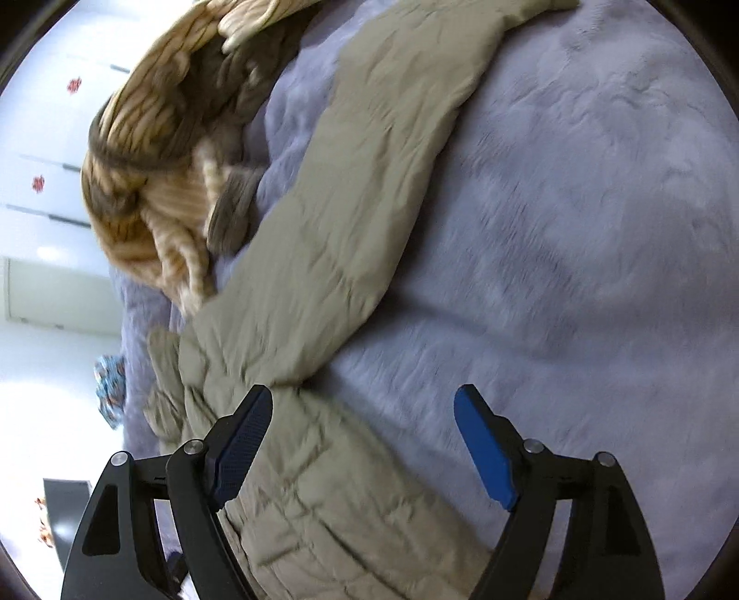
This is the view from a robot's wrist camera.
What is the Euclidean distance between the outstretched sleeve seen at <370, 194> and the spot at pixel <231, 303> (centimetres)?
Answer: 19.4 centimetres
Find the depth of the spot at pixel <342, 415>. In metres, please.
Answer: 0.190 metres
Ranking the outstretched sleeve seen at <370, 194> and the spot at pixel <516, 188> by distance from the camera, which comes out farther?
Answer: the outstretched sleeve seen at <370, 194>
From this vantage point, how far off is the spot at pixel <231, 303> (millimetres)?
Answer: 281 millimetres
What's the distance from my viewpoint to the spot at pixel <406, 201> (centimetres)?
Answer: 15.5 centimetres
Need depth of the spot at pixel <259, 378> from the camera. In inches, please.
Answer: 9.4 inches
